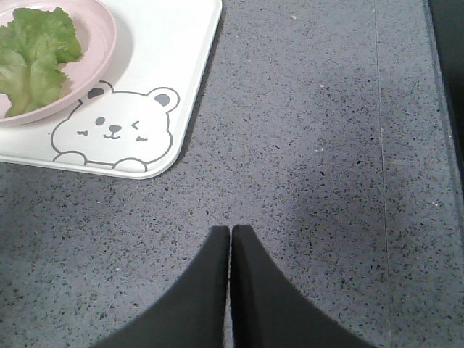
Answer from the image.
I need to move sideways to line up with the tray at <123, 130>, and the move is 99 millimetres left.
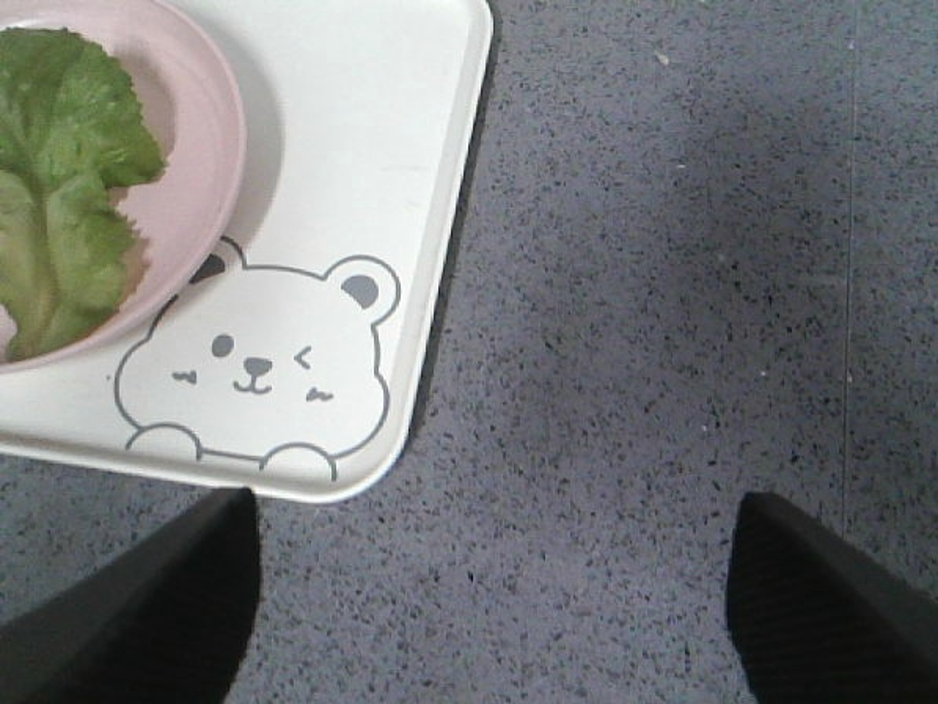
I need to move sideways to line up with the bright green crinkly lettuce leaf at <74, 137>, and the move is 184 millimetres left.
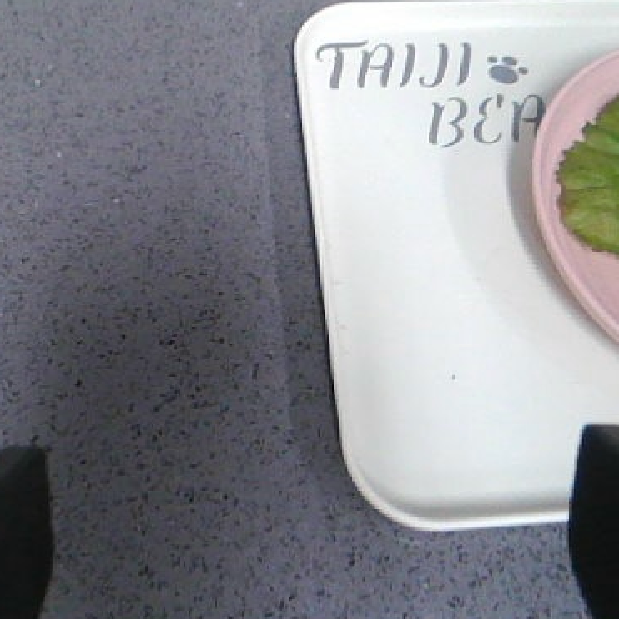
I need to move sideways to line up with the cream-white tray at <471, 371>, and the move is 70 millimetres right.
